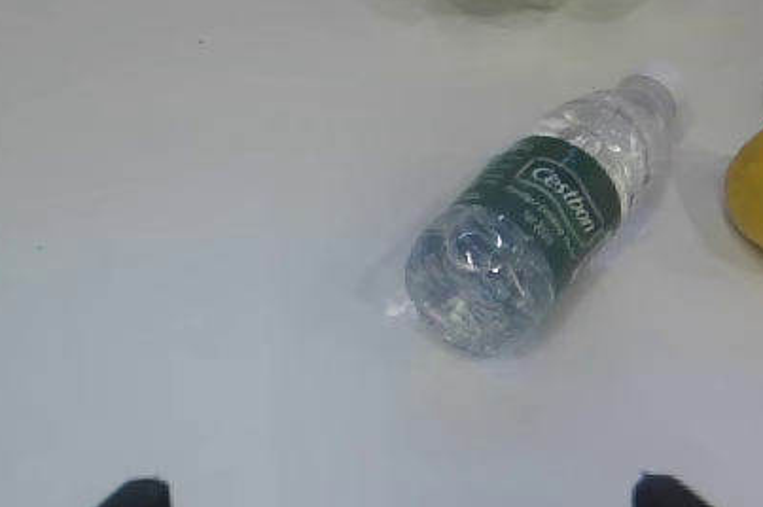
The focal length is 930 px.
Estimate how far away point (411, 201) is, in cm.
45.3
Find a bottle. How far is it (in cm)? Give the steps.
Pixel: (491, 267)
Opposite edges: (503, 153), (601, 246)
Size in the image = √((601 − 503)² + (246 − 153)²) = 135 px
True size ≈ 5.7 cm
Depth = focal length × true size / size in the image = 930 × 5.7 / 135 = 39.3 cm
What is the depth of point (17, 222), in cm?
44.3
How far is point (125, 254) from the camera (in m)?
0.431
